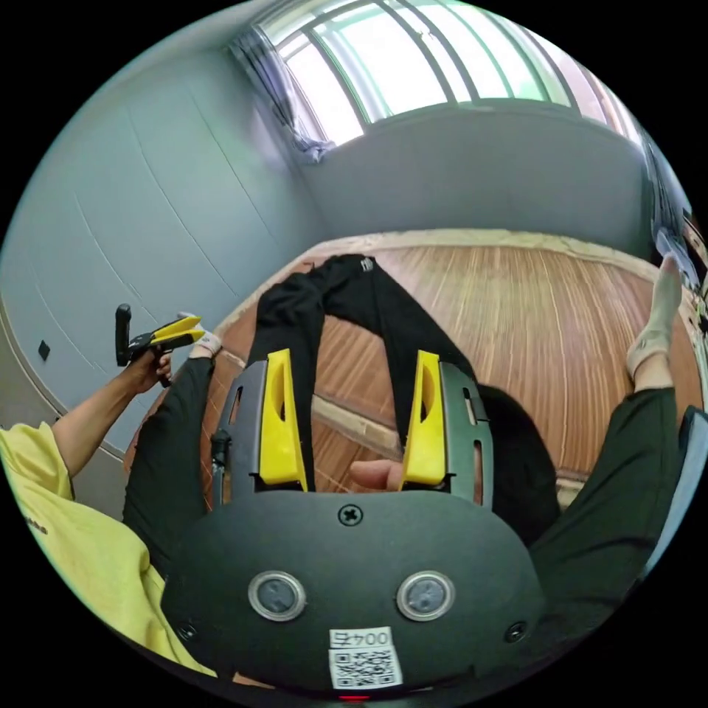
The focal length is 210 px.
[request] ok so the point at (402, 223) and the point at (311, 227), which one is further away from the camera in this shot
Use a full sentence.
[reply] Of the pair the point at (402, 223) and the point at (311, 227), the one farther out is the point at (311, 227).
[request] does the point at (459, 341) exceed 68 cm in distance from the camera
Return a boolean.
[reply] False
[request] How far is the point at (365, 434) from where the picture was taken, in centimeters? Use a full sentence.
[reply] Seen from the camera, the point at (365, 434) lies at a depth of 34.9 cm.
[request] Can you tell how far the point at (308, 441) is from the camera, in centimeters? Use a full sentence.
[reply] The distance from the camera to the point at (308, 441) is 37.1 cm.
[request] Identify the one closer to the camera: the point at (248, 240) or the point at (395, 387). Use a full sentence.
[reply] Depth-wise, of the point at (248, 240) and the point at (395, 387), the nearer is the point at (395, 387).
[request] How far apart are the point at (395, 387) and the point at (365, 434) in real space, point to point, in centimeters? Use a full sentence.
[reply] The 3D distance between the point at (395, 387) and the point at (365, 434) comes to 10.4 cm.
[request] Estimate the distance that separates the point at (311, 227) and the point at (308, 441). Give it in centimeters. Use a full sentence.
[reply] The distance of the point at (311, 227) from the point at (308, 441) is about 223.0 cm.
